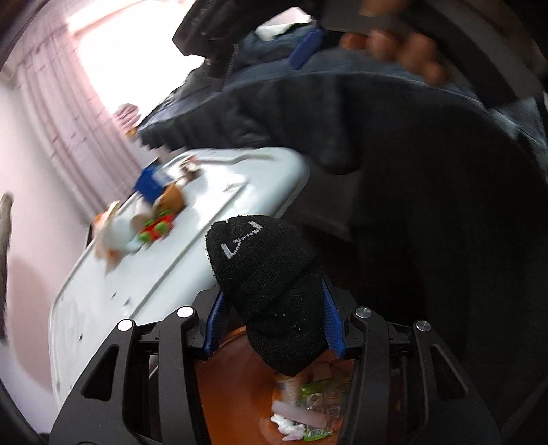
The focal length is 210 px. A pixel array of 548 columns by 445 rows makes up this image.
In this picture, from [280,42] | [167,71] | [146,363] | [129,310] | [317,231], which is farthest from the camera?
[167,71]

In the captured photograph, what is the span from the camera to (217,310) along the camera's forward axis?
8.2 cm

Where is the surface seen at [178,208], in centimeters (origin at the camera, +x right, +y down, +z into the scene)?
(-16.0, -2.4, 32.0)

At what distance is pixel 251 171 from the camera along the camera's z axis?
1.074ft

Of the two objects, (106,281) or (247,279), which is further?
(106,281)

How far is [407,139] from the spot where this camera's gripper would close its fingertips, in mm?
194

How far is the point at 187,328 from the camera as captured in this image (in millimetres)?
70

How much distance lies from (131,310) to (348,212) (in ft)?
1.379

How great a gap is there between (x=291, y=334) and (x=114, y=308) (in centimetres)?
28.2

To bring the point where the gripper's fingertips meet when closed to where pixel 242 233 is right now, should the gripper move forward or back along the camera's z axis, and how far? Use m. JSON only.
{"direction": "back", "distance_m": 0.038}

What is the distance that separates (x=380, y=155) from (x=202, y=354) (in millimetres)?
264

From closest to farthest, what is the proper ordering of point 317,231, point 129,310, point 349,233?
point 129,310
point 349,233
point 317,231

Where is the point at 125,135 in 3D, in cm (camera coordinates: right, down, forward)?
(-144.5, -84.2, 152.3)

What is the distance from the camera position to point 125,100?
1.490 meters

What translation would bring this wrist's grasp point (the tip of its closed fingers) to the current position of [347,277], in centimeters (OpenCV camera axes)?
(18.2, 10.4, 37.3)

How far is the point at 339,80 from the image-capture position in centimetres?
21.0

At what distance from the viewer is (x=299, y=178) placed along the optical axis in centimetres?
28.0

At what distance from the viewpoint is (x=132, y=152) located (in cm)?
162.4

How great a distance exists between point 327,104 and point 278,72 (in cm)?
10.7

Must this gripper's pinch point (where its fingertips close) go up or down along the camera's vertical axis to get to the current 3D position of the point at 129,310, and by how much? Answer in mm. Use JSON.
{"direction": "down", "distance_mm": 77}

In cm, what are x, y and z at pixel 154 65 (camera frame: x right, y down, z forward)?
(-131.7, -170.4, 151.3)

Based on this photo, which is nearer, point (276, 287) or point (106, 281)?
point (276, 287)

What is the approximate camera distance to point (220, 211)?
0.909ft

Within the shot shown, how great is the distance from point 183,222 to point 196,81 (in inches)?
15.02

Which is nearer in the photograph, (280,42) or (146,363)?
(146,363)

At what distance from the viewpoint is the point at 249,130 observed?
359 millimetres

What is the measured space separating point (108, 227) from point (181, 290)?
20.8cm
